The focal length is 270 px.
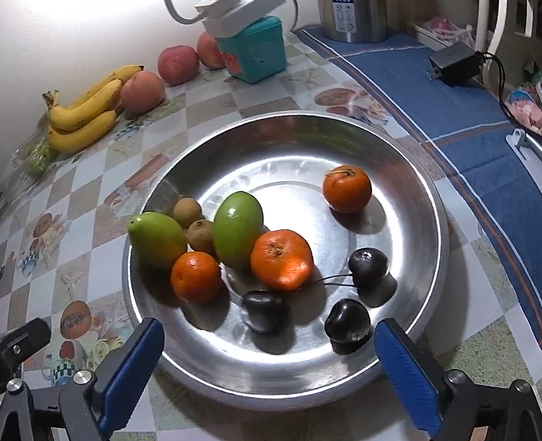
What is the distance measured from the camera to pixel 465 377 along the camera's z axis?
0.058m

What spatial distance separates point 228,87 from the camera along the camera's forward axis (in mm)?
358

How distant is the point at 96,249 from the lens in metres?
0.246

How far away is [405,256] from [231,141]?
0.180 m

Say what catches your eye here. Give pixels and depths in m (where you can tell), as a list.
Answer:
- steel bowl (409, 188): 0.182 m
- blue cloth (502, 172)

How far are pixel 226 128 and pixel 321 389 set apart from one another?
225mm

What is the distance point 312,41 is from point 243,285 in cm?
44.7

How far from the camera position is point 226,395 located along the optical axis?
0.120 metres

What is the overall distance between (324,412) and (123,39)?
0.618 metres

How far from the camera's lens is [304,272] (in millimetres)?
161

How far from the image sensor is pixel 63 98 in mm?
410

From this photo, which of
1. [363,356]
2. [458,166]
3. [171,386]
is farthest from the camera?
[458,166]

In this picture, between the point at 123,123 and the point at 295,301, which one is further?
the point at 123,123

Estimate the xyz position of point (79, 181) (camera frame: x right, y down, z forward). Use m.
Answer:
(-0.283, -0.064, 0.325)

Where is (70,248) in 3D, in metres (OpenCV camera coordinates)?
(-0.240, 0.027, 0.258)

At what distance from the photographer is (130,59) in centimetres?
41.3

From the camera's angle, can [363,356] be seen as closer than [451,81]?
Yes

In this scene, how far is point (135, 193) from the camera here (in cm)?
27.4
